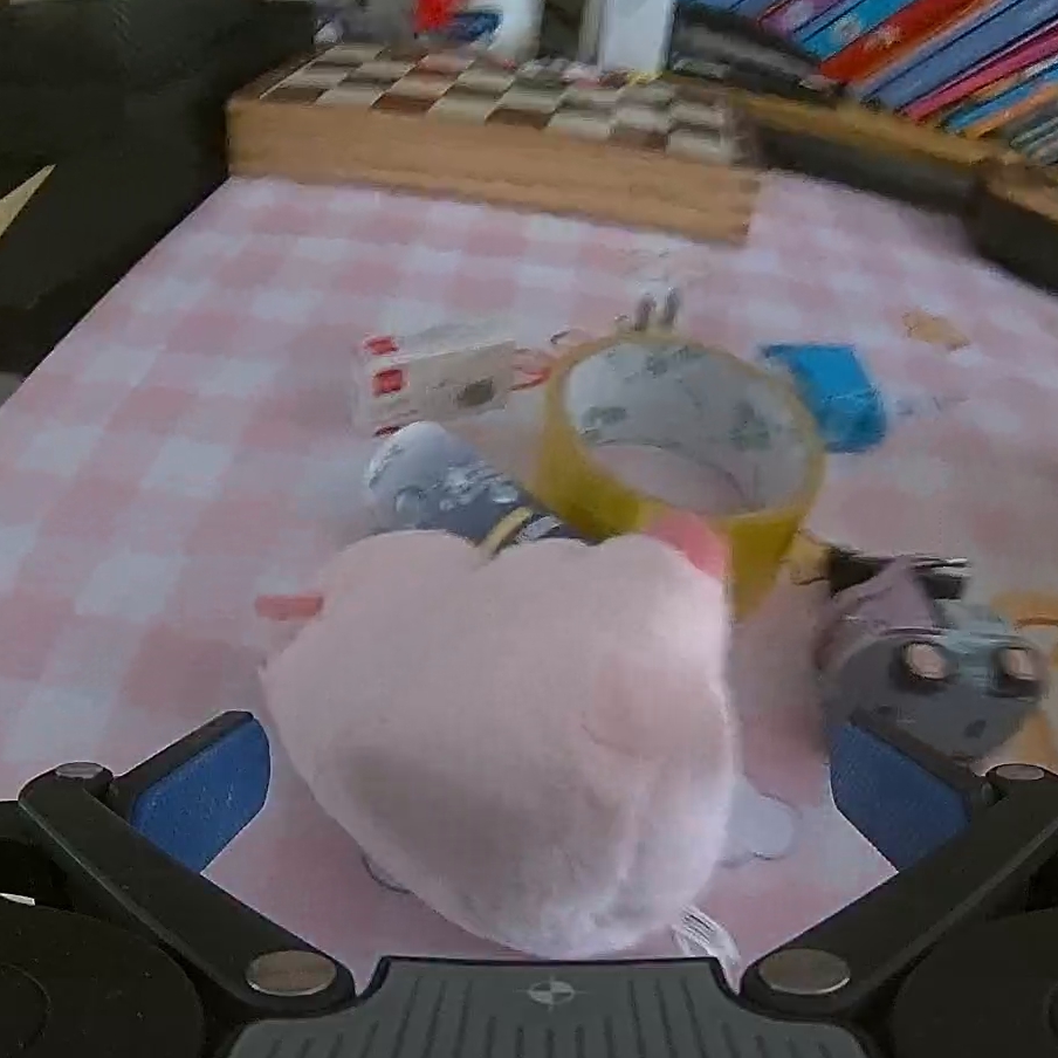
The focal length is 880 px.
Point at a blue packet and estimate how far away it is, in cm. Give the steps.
Position in the image: (831, 393)
Endpoints: (803, 343), (875, 445)
Span in pixels = sqrt((875 - 803)**2 + (445 - 343)**2) = 125 px
Real span ~ 4.8 cm
Distance from the camera = focal length * real span / span in pixels = 880 * 4.8 / 125 = 33.8 cm
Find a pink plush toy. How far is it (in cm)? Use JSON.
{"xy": [508, 729], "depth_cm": 13.9}
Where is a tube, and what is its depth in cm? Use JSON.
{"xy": [451, 488], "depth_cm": 23.7}
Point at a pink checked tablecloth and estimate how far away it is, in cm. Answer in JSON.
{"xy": [204, 387], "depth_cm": 30.5}
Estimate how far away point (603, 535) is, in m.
0.237
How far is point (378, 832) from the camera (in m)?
0.155
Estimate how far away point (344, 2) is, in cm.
64.4
